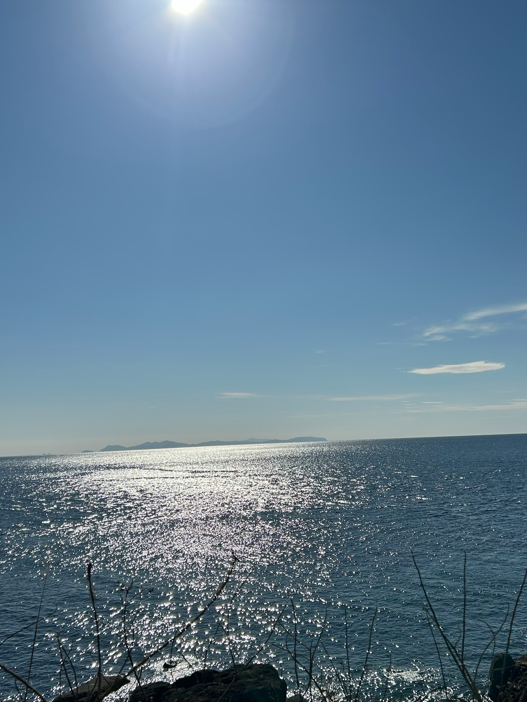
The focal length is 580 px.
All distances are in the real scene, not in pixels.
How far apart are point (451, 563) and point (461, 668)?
126 ft

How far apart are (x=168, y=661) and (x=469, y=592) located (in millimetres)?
15668

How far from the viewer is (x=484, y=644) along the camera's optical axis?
903 inches

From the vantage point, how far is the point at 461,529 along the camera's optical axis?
49.6m

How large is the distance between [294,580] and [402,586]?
690 centimetres

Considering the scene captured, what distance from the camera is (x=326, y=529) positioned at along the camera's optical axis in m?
55.2

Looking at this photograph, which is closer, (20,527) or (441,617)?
(441,617)

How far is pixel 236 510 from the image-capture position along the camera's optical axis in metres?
75.0

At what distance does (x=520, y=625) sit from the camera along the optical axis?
2463 centimetres

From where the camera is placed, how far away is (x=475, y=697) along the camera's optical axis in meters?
2.48

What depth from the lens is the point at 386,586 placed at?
32474 millimetres

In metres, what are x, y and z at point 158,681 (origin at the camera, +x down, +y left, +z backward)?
(12.57, 3.92, -21.86)

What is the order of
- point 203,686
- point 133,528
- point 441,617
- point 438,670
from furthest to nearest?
point 133,528, point 441,617, point 438,670, point 203,686

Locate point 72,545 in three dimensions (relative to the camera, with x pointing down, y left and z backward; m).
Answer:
(18.01, 17.22, -53.39)

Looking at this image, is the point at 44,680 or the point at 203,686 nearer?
the point at 203,686

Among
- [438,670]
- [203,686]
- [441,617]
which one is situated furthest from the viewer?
[441,617]

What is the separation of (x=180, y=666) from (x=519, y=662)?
79.9ft

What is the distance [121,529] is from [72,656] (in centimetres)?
3952

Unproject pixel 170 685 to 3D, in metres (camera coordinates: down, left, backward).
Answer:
(11.67, 3.17, -20.03)

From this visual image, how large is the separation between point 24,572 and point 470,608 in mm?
30631

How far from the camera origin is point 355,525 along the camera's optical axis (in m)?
55.9

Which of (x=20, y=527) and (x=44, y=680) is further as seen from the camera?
(x=20, y=527)

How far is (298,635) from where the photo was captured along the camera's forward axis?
25867mm
